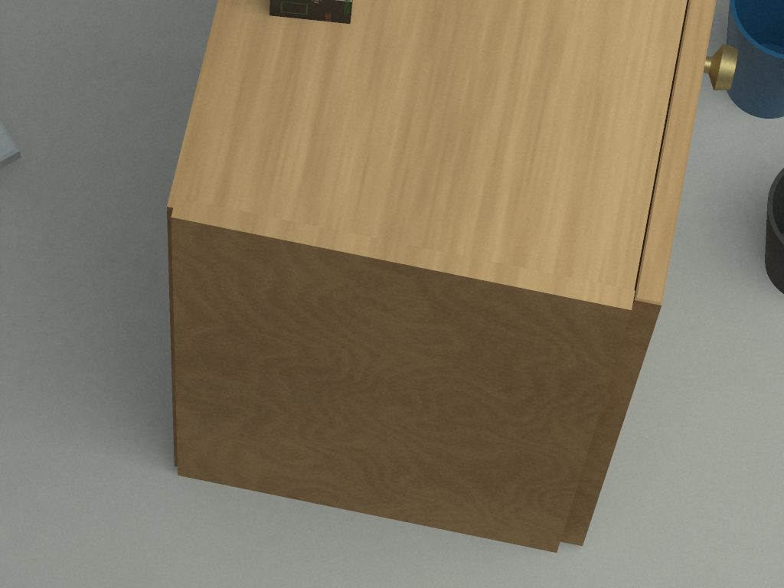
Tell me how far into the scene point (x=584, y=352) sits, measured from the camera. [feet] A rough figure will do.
Estimated at 5 ft.
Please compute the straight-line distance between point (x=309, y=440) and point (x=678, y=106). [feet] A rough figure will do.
About 1 ft.
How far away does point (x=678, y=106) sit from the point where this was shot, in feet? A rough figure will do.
Approximately 5 ft.
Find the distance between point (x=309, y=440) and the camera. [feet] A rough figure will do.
Close to 6 ft.
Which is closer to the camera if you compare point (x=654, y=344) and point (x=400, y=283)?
Point (x=400, y=283), it seems.
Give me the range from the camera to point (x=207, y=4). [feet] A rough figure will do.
The camera is 7 ft from point (x=207, y=4).
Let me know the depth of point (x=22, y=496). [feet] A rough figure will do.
Estimated at 6 ft.
